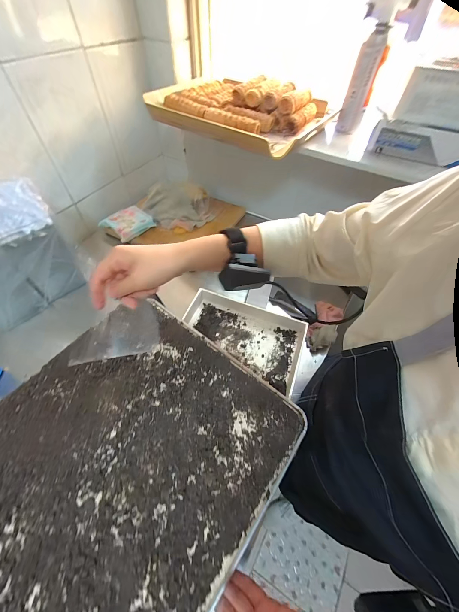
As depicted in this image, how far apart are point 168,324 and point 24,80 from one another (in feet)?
1.955

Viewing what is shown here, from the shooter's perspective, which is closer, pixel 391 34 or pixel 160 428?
pixel 160 428

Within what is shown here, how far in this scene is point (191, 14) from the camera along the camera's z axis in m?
0.613

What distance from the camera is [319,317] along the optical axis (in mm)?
623

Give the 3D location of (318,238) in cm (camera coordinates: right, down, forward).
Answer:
(12.2, -9.2, 33.4)

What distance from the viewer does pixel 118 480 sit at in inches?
11.49

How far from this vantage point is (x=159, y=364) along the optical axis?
0.375 m

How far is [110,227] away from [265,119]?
53.4 cm

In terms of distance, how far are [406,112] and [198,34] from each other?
0.588 metres

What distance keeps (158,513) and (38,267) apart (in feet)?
1.809

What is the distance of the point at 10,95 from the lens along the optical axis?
19.81 inches

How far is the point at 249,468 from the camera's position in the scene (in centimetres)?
30.4

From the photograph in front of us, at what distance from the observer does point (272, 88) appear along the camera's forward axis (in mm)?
599

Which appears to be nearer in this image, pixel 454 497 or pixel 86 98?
pixel 454 497

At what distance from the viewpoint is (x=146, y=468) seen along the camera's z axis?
0.299 m

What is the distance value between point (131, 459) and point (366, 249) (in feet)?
1.215

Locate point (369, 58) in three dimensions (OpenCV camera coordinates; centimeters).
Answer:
(30.0, -52.8, 52.3)

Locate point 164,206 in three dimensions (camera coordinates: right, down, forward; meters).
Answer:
(-0.212, -0.324, 0.795)

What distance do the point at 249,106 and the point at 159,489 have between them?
30.60 inches

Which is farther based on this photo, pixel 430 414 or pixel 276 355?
pixel 276 355

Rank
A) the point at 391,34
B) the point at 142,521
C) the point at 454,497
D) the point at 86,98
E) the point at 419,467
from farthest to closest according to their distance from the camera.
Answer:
the point at 86,98
the point at 391,34
the point at 142,521
the point at 419,467
the point at 454,497

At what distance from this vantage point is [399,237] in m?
0.230

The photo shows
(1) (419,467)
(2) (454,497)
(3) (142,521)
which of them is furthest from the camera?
(3) (142,521)
